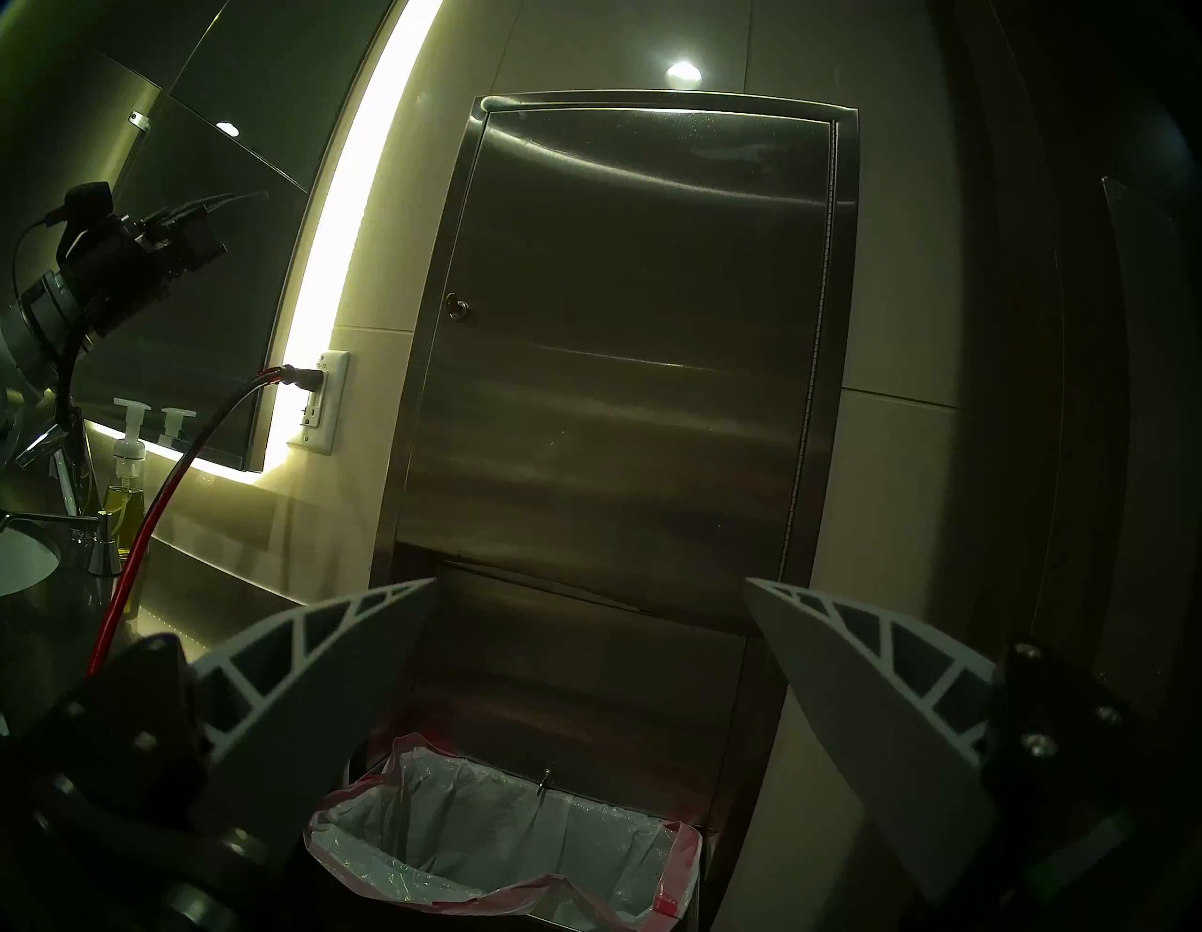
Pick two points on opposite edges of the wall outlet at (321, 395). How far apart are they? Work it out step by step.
True size ≈ 11.9 cm
Endpoints: (308, 449), (333, 350)
Size in the image = √((333 - 308)² + (449 - 350)²) = 102 px
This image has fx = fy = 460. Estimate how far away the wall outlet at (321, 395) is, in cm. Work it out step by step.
Distance from the camera = focal length × true size / size in the image = 460 × 11.9 / 102 = 53.7 cm
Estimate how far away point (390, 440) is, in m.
0.492
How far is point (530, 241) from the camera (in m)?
0.465
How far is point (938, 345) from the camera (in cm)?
38.5
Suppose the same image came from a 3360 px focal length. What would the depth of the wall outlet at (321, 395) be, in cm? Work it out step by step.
Distance from the camera = focal length × true size / size in the image = 3360 × 11.9 / 102 = 392.0 cm
